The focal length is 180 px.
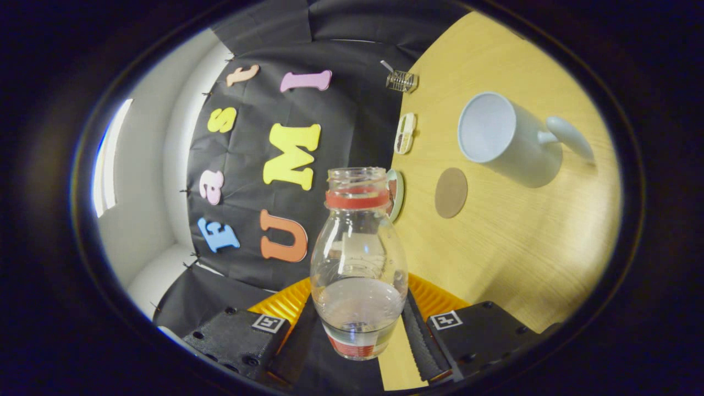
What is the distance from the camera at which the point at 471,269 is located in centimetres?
19.2

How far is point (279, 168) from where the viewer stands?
780 mm

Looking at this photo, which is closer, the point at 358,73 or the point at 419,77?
the point at 419,77

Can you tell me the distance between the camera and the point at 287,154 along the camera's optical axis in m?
0.769

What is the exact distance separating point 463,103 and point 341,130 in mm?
611

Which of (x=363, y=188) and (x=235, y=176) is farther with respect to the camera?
(x=235, y=176)

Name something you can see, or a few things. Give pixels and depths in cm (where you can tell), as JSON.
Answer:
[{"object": "white cup", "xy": [506, 140]}, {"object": "bottle", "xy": [358, 264], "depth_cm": 8.7}, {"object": "brown round coaster", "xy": [450, 192], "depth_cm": 28.7}, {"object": "small two-tone block", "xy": [406, 133], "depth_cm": 49.6}, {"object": "small wire holder", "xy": [401, 80]}, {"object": "counter", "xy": [495, 264], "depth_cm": 15.1}]

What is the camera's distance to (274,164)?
0.775 m

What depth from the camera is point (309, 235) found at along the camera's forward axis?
84.8 cm

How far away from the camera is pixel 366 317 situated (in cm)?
8.3

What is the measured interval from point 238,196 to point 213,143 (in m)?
0.424

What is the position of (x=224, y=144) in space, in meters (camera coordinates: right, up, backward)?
(-0.752, 0.364, -0.736)

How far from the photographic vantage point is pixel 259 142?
75.3cm

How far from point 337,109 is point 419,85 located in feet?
1.371

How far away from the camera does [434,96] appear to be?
347 mm

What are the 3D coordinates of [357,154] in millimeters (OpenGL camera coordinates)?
(3, 238, -773)

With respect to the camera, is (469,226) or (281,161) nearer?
(469,226)

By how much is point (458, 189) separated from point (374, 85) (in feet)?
2.592
